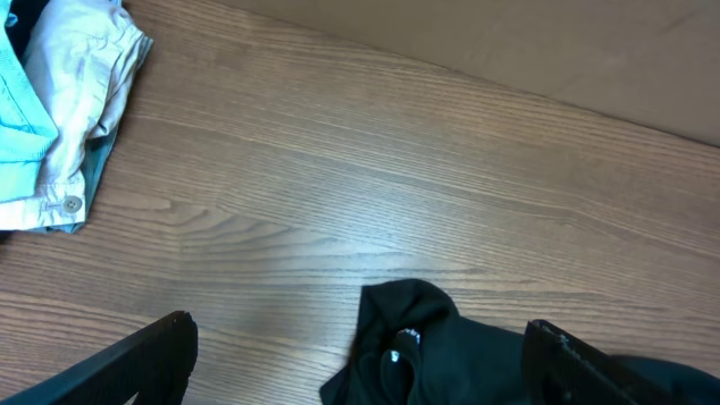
Prompt: Which of the point at (x=524, y=184) and the point at (x=137, y=48) is at the greater distance from the camera?
Response: Farther: the point at (x=524, y=184)

Prompt: Along the viewing direction, how far away is the point at (x=312, y=212)?
Response: It's roughly 43.0 cm from the lens.

Prompt: Using depth, how far is the point at (x=137, y=48) from the point at (x=295, y=191)?
Response: 21.6 cm or so.

Prompt: What is the depth value of the point at (x=694, y=300)?
Response: Depth: 49.9 cm.

Prompt: How much distance separates the camera from the point at (x=295, y=191)?
Response: Roughly 43.1 cm.

Prompt: Less than 70 cm between the lens and the point at (x=684, y=67)?
Response: yes

Prompt: Can you measure the point at (x=684, y=67) to the point at (x=694, y=300)?
Response: Just about 31.8 cm.

Prompt: Quick one: depth of the point at (x=327, y=118)?
Response: The depth is 45.5 cm.

